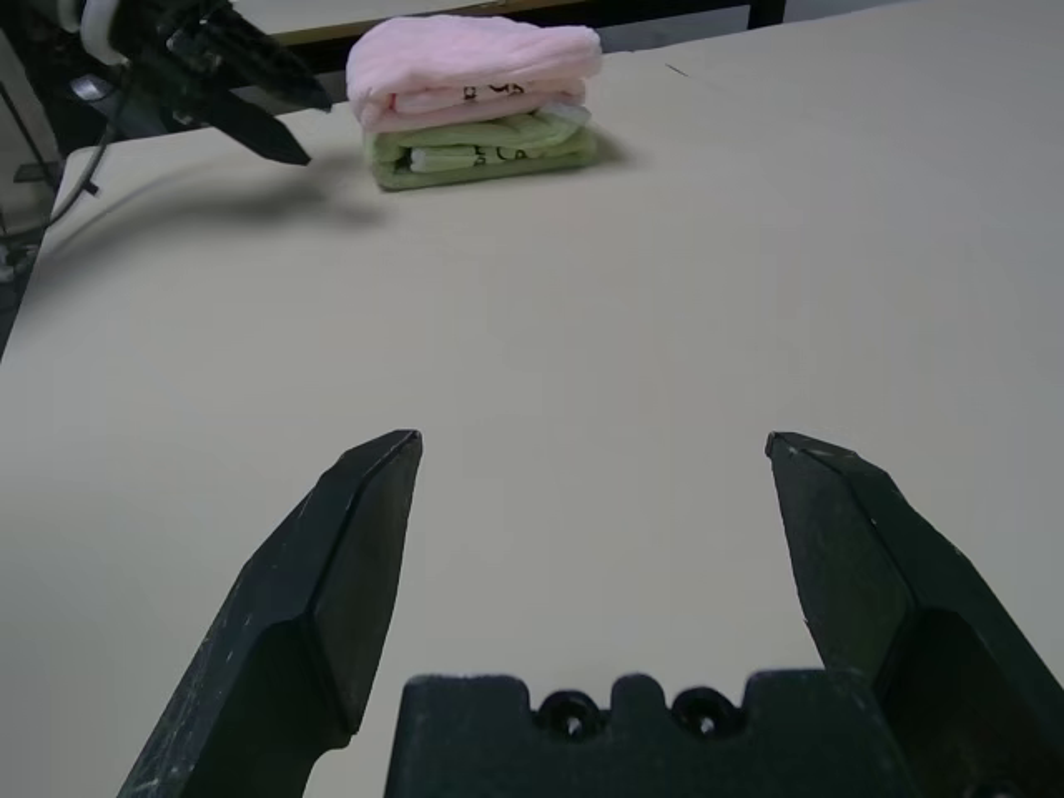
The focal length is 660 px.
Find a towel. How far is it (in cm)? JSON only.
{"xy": [441, 70], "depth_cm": 44.6}
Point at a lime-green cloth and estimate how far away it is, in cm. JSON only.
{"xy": [544, 140], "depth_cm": 49.3}
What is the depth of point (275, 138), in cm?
44.2
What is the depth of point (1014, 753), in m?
0.066
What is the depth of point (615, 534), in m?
0.239
